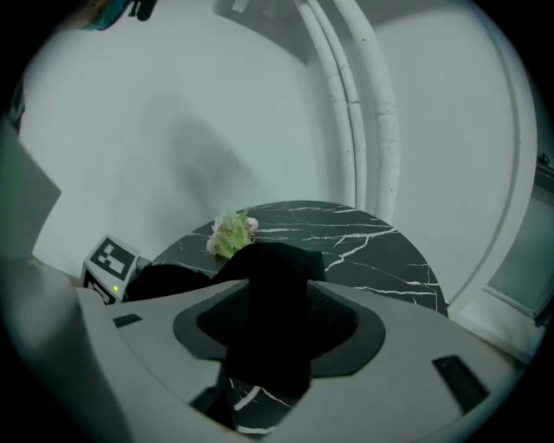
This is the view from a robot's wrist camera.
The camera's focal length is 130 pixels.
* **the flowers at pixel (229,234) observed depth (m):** 0.309
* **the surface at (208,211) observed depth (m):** 0.579
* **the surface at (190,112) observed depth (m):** 0.413
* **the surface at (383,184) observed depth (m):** 0.420
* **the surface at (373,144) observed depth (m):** 0.399
